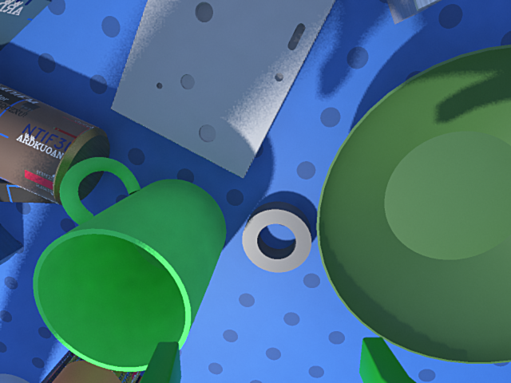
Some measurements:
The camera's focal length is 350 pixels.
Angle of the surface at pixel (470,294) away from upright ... 50 deg
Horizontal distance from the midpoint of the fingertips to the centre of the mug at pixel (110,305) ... 4.0 in
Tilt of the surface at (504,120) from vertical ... 53 deg
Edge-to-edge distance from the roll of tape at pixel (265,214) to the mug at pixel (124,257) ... 0.7 in
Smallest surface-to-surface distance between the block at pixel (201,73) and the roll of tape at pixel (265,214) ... 1.2 in
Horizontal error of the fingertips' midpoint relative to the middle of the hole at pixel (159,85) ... 5.5 in
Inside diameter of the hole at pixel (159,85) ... 0.2 in
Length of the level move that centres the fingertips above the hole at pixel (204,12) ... 6.3 in
